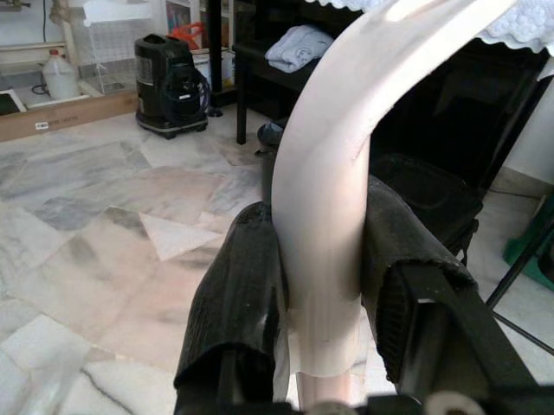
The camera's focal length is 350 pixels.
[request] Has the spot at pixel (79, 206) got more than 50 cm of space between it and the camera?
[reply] yes
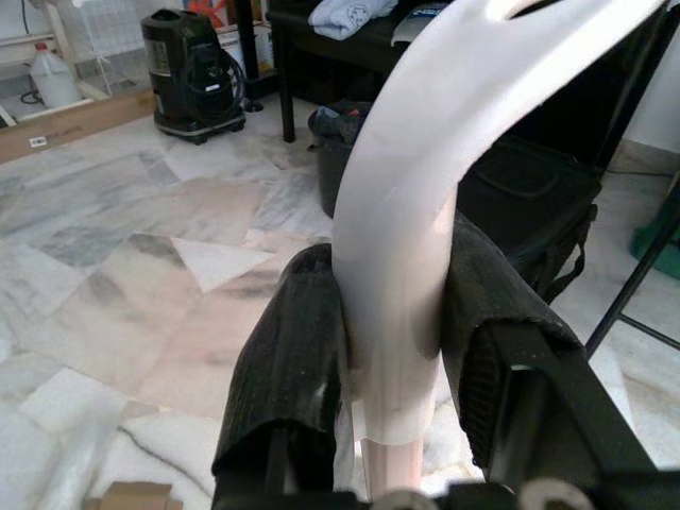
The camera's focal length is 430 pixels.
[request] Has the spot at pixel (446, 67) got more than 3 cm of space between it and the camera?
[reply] yes
